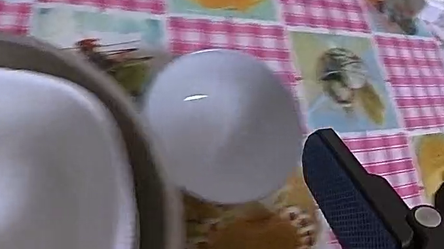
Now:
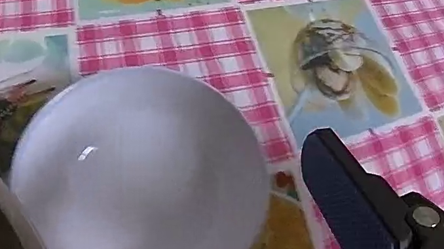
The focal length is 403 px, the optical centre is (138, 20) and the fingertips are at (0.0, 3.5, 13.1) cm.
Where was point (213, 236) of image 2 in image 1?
[257, 177]
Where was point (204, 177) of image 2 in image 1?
[258, 137]
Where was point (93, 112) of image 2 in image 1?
[196, 74]
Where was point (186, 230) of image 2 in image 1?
[241, 169]
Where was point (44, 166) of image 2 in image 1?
[161, 104]
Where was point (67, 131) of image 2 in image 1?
[178, 84]
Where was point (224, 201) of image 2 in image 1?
[268, 157]
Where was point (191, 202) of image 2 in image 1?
[246, 152]
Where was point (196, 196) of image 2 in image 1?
[250, 149]
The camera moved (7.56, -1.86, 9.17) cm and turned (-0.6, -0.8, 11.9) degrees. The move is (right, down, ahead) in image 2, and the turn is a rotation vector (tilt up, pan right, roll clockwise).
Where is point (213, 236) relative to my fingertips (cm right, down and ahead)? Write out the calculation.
Same point in image 1: (257, 177)
Lens distortion: too large to triangulate
Depth ≈ 16.8 cm
Right of the camera ≈ 3.5 cm
Down from the camera ≈ 10.2 cm
From the fingertips = (right, down, depth) − fingertips = (3.5, 10.2, 16.8) − (0.0, 3.5, 13.1) = (3.5, 6.7, 3.7) cm
Between the fingers? no
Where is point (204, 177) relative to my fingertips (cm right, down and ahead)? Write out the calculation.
Same point in image 1: (258, 137)
Lens distortion: too large to triangulate
Depth ≈ 19.6 cm
Right of the camera ≈ 3.4 cm
Down from the camera ≈ 8.2 cm
From the fingertips = (right, down, depth) − fingertips = (3.4, 8.2, 19.6) − (0.0, 3.5, 13.1) = (3.4, 4.7, 6.5) cm
Between the fingers? no
